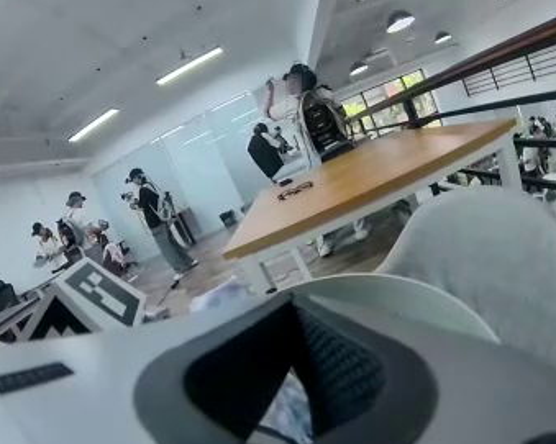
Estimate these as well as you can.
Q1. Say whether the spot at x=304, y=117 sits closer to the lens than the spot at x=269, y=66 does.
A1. Yes.

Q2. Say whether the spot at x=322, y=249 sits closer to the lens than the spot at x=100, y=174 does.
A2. Yes.

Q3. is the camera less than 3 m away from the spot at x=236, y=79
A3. No.

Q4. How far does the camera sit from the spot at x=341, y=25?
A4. About 4.14 m.

